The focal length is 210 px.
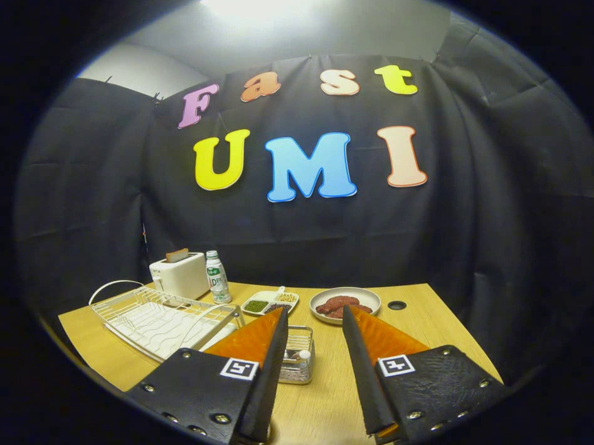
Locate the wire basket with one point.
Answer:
(297, 356)

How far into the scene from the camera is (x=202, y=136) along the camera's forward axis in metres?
0.850

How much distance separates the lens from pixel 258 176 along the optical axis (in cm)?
80.3

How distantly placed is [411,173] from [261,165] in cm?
59.2

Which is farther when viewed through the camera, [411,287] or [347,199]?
[347,199]

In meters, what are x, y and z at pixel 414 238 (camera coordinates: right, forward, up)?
(0.443, 0.684, -0.067)

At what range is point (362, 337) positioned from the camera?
0.092 meters

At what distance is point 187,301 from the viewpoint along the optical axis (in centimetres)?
46.2

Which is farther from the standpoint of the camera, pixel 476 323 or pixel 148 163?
pixel 148 163

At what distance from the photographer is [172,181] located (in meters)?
0.885

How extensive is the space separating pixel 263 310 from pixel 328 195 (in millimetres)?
508

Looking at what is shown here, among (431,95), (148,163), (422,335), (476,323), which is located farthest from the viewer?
(148,163)

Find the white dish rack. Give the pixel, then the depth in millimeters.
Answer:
(159, 318), 434 millimeters

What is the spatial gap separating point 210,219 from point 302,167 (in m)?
0.468

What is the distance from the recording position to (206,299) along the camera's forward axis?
0.612m

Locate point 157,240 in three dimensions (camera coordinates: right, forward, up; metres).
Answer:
(-0.743, 0.901, -0.102)

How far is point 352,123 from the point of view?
0.720 metres

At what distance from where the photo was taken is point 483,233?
1.784 feet

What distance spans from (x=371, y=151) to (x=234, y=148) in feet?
1.861
